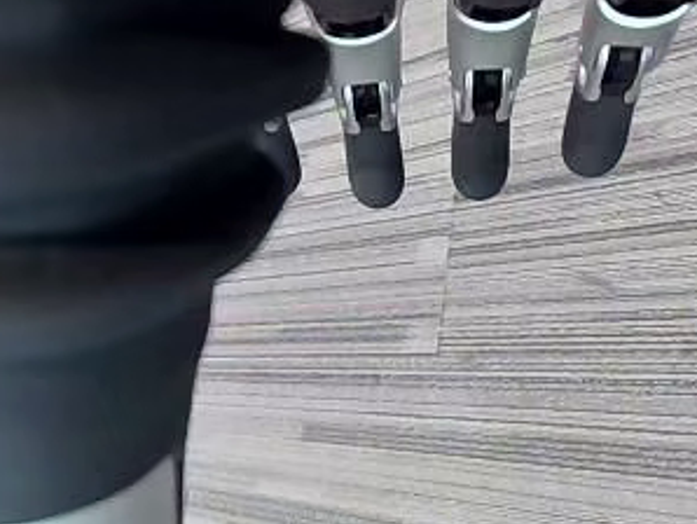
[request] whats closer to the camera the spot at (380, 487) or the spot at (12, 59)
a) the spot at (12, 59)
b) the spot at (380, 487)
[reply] a)
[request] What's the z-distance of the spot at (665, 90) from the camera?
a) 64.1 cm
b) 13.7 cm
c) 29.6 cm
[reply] a)
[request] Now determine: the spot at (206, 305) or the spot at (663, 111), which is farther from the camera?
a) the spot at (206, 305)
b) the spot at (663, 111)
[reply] b)
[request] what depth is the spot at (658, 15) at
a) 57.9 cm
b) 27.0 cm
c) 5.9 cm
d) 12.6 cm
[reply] d)
